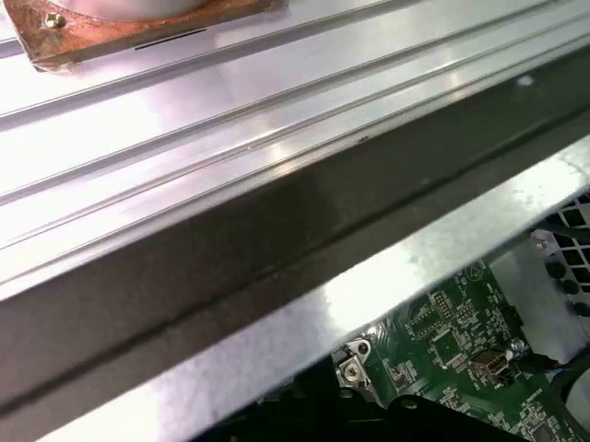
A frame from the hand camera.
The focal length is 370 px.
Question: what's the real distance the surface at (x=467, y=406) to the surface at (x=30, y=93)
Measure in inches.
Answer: 11.3 inches.

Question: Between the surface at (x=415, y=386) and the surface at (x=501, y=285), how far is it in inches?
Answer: 3.7 inches.

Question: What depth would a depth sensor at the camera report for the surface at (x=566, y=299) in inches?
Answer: 9.8 inches.

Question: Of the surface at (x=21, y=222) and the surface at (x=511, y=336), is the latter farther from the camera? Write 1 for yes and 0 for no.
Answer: 1

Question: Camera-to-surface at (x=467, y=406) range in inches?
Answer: 7.9 inches.

